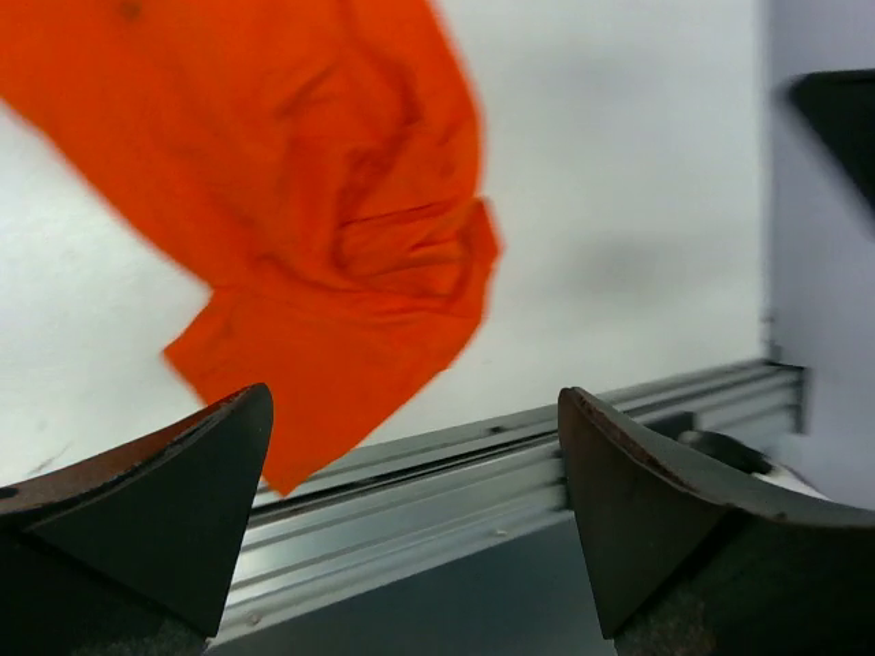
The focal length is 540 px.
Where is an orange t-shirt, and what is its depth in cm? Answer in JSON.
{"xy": [287, 142], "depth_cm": 40.4}
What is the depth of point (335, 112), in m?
0.425
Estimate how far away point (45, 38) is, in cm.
34.3
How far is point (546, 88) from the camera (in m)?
0.510
